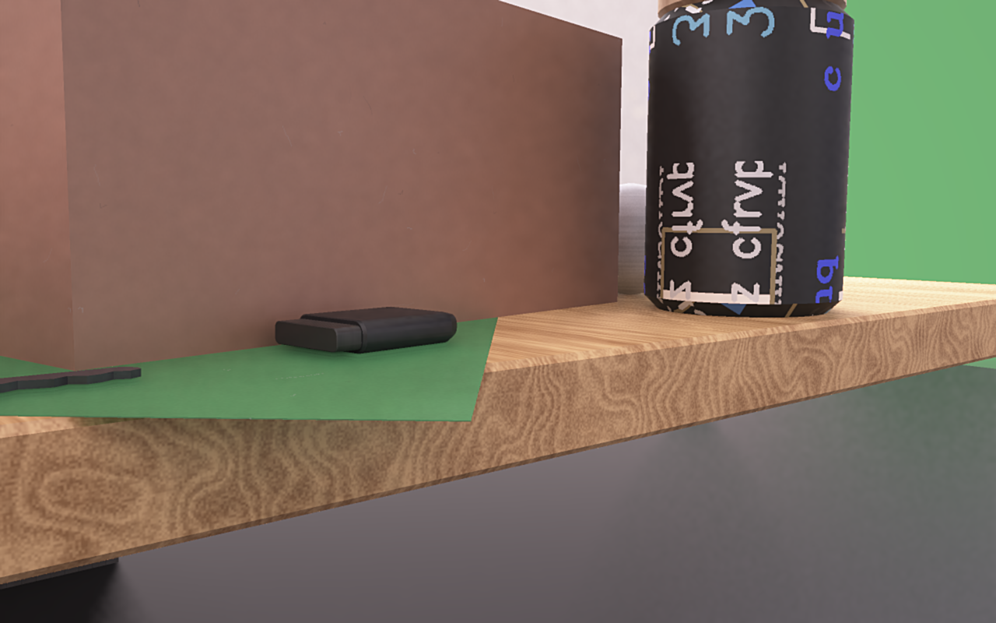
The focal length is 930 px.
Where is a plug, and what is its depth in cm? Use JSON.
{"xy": [366, 329], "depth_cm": 25.6}
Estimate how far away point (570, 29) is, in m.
0.387
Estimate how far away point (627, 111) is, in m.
4.453
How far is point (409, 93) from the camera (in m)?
0.314
